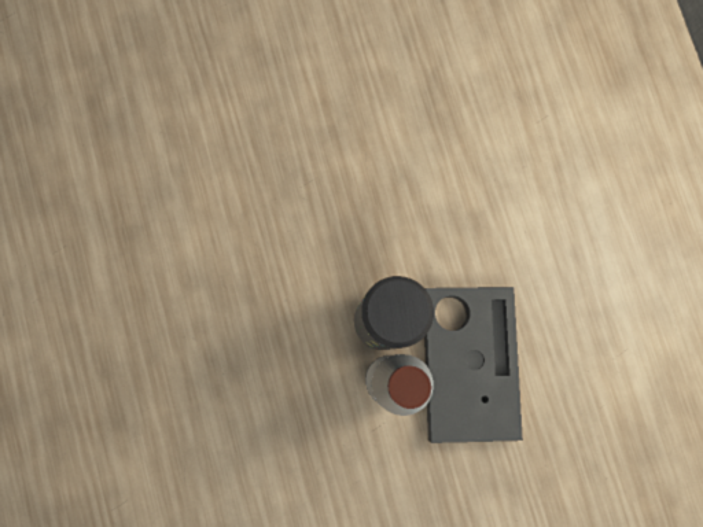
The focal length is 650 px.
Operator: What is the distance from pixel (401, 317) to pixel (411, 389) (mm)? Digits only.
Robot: 51
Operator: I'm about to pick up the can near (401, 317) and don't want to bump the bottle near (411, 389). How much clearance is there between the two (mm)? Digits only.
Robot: 4
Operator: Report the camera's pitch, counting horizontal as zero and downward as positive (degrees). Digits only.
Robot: 81
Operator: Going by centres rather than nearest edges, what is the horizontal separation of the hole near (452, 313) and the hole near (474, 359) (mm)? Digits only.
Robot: 46
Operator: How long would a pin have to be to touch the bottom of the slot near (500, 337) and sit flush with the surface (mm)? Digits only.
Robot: 11
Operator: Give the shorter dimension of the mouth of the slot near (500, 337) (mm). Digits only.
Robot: 13
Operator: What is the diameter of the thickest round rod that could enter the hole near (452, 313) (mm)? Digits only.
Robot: 32
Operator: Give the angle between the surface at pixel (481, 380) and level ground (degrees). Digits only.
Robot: 0
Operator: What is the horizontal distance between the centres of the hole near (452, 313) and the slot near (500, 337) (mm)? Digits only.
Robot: 48
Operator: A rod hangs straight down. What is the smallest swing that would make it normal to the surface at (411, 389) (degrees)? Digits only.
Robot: 0
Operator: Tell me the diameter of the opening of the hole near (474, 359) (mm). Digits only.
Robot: 18
